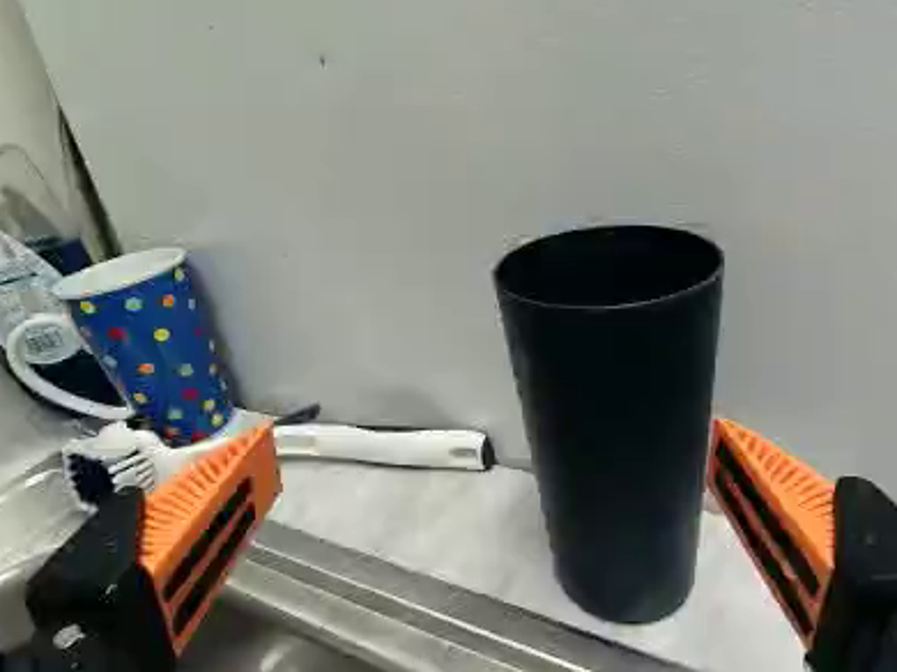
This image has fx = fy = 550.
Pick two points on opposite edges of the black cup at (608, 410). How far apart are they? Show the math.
Real size ≈ 17.9 cm
Opposite edges: (608, 226), (608, 617)
Size in pixels = 617 - 226 = 391 px
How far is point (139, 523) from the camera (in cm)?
11.9
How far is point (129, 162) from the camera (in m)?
0.42
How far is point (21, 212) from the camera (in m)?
0.40
